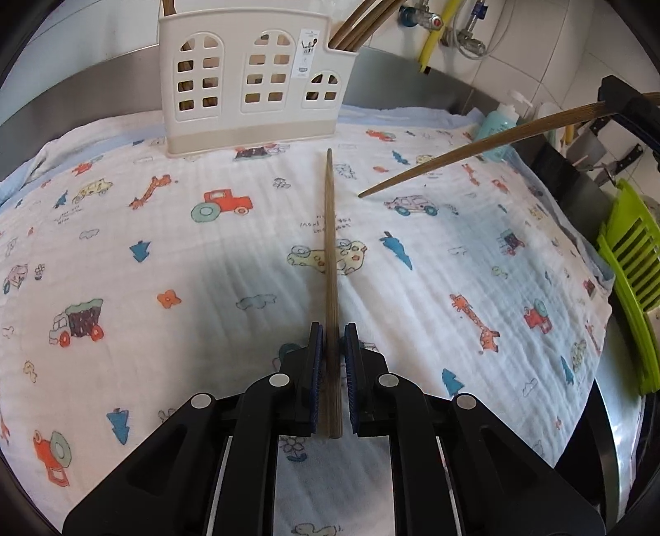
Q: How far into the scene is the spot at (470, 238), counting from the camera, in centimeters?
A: 21.0cm
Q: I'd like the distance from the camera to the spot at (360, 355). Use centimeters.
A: 9.5cm
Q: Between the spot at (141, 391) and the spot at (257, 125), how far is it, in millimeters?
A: 236mm
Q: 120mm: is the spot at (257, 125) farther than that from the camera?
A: yes
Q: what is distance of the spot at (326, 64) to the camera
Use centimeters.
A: 18.8cm
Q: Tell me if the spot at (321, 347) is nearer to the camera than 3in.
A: no
